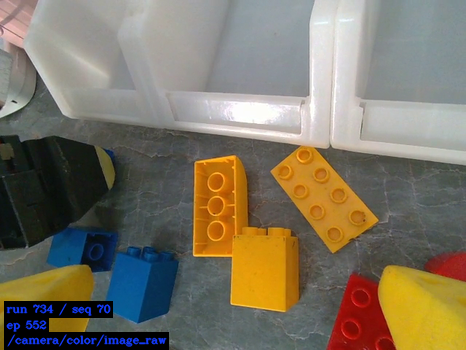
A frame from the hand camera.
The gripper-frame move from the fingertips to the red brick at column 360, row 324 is 6.1 centimeters to the right, 5.5 centimeters down and 2.4 centimeters forward.
